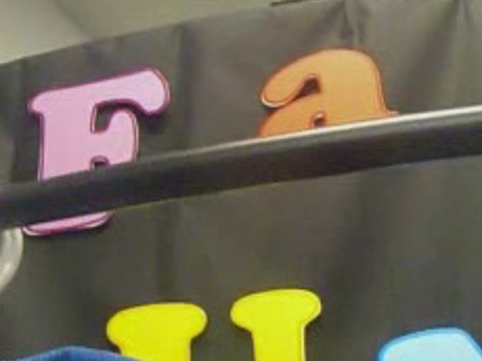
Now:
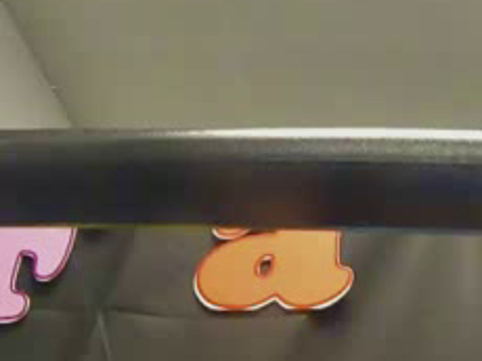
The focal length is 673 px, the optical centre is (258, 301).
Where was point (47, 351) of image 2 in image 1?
[140, 242]
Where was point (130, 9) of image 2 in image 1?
out of view
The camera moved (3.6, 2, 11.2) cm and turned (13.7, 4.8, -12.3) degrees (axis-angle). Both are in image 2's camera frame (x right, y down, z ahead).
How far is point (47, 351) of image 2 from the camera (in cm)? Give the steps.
Same point in image 1: (140, 242)
Lens distortion: too large to triangulate
Depth by eye ≈ 89.8 cm
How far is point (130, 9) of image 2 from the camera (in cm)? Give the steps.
Same point in image 1: out of view, so can't triangulate
Depth by eye ≈ 228.6 cm
